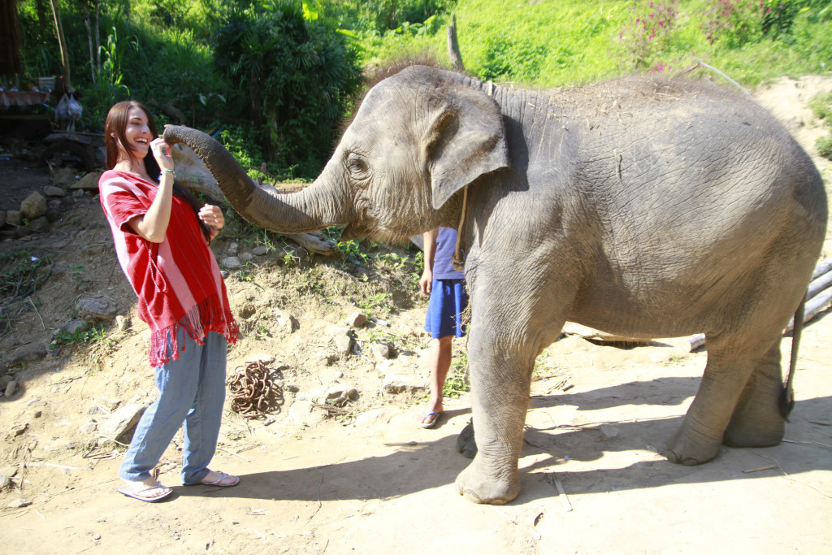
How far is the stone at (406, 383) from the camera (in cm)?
478.5
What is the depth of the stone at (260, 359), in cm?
496.1
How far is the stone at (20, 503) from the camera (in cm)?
341.8
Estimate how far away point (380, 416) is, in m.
4.42
